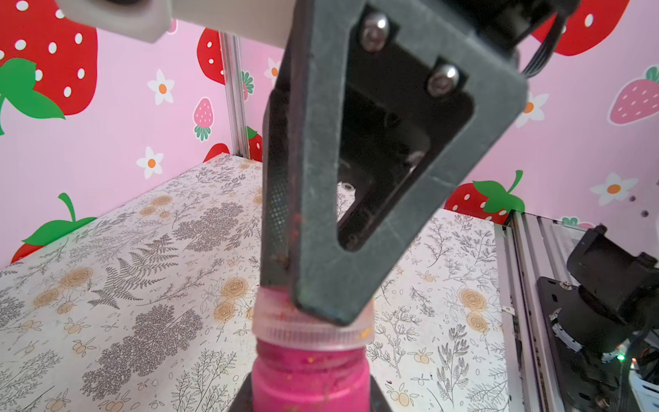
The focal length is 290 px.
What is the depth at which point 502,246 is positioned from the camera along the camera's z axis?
56.1cm

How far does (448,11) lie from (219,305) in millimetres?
422

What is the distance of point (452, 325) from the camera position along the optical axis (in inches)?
15.64

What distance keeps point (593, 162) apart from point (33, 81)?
0.98 m

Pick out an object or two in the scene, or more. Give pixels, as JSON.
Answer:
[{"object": "lid", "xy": [314, 331]}, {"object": "paint jar", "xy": [309, 403]}]

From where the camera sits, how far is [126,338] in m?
0.34

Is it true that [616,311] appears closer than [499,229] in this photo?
Yes

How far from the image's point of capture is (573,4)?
0.228 ft

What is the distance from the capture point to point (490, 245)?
21.58 inches

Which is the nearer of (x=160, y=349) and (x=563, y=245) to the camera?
(x=160, y=349)

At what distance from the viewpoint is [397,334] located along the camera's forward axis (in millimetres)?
380

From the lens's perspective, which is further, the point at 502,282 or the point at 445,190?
the point at 502,282

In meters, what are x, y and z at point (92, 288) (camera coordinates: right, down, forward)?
(-0.354, 0.115, 0.409)

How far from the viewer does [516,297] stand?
45.5 centimetres

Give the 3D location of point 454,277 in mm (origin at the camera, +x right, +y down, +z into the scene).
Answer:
(207, 114, 473)

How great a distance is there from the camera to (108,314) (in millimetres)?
372

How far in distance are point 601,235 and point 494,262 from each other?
176 millimetres

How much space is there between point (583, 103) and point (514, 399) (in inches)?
19.70
